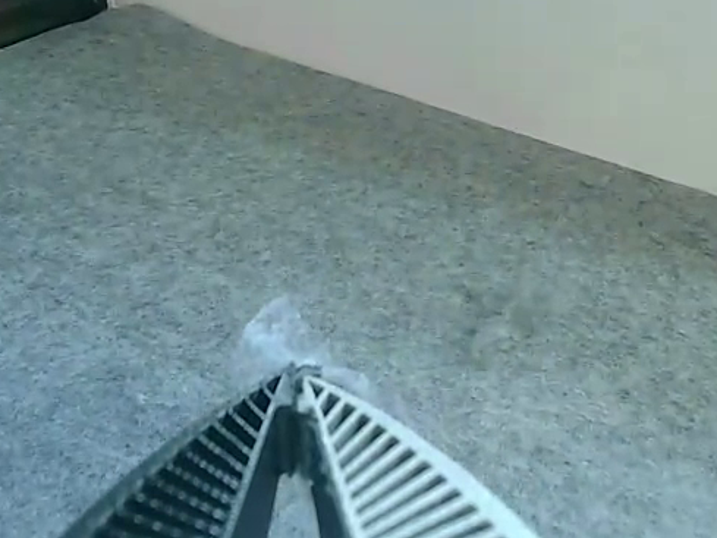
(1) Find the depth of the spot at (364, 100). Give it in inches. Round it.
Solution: ~20 inches.
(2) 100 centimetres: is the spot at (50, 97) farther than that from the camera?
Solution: No.
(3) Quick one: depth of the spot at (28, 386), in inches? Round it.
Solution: ~11 inches.
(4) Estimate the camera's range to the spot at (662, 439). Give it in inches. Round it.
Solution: ~11 inches.
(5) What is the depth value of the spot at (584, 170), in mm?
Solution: ~456 millimetres.
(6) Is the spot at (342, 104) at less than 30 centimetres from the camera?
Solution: No.
